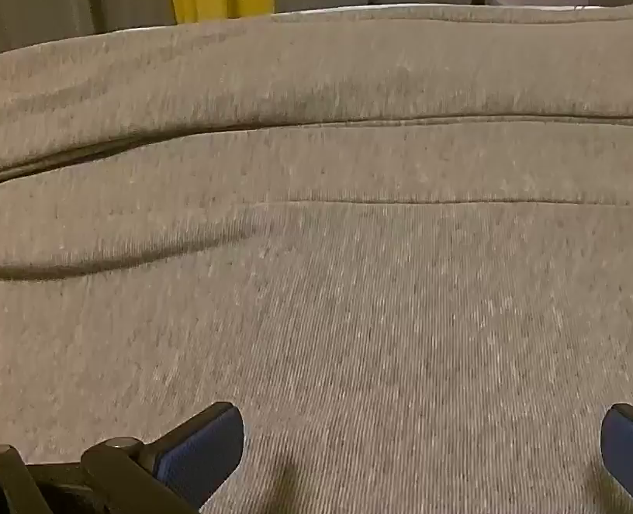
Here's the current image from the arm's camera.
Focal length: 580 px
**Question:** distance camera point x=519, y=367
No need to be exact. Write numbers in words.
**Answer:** Twenty-one centimetres.

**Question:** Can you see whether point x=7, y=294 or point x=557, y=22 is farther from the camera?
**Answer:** Point x=557, y=22.

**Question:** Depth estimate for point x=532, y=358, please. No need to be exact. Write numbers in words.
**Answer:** Twenty-two centimetres.

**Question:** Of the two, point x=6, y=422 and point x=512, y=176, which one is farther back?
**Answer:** Point x=512, y=176.

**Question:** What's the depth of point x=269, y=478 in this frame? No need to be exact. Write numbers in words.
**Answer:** Nineteen centimetres.

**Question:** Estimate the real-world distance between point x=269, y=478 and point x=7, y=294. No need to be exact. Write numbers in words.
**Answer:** Eighteen centimetres.

